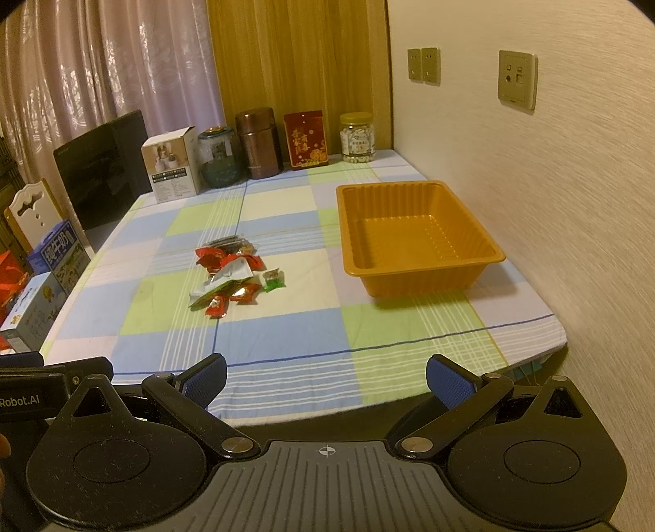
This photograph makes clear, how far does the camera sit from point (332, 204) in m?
0.649

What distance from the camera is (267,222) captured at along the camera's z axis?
61.9 cm

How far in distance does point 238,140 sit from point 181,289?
50.8 centimetres

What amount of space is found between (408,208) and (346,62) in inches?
20.69

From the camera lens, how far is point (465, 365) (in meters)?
0.317

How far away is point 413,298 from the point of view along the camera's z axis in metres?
0.409

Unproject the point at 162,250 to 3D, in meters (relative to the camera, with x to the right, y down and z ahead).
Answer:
(-0.345, -0.072, 0.582)

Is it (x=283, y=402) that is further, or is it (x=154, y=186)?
(x=154, y=186)

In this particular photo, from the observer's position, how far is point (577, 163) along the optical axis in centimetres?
25.7

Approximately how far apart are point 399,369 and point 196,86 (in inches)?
68.05

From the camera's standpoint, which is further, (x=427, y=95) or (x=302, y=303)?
(x=427, y=95)

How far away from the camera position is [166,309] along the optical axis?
44.2cm

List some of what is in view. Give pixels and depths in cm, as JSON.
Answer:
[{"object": "snacks", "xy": [233, 278], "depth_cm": 45.1}, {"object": "tray", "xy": [417, 282], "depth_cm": 38.3}]

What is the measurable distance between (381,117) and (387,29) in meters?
0.296

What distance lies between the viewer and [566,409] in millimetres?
63

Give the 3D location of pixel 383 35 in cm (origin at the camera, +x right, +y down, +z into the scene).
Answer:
(16.9, -72.7, 66.9)

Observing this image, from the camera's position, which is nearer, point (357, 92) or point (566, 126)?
point (566, 126)

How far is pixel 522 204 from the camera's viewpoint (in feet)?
1.279
